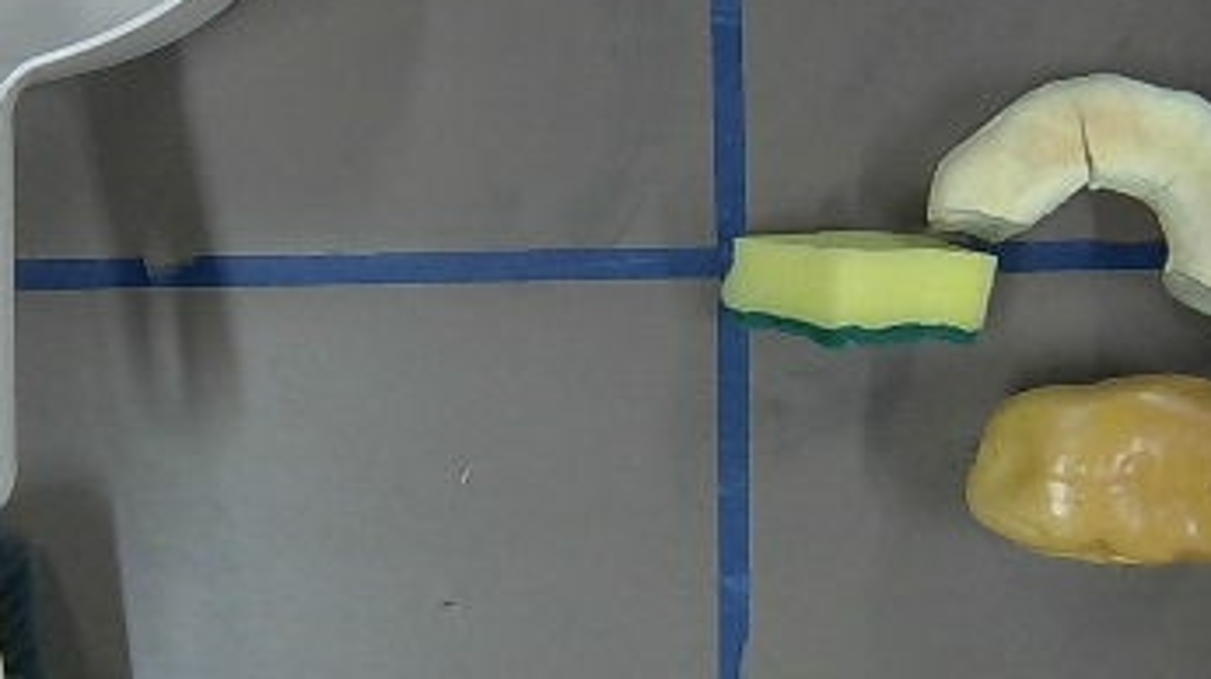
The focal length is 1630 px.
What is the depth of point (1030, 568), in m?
0.53
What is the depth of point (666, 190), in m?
0.52
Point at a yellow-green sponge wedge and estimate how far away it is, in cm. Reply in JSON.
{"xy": [831, 285], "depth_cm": 47.3}
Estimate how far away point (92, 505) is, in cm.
53.2
